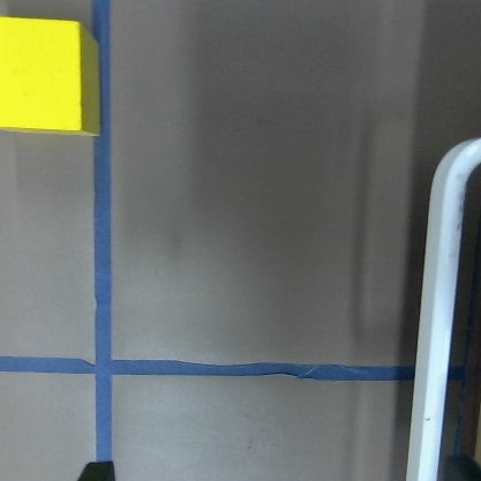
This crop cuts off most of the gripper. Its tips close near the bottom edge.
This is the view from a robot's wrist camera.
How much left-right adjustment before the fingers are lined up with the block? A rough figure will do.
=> 108 millimeters left
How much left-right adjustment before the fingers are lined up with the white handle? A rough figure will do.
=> 64 millimeters right
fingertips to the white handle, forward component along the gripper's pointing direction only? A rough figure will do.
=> 28 millimeters
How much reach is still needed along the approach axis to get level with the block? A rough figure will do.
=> 114 millimeters
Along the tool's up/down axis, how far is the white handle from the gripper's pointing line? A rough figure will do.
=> 95 millimeters up
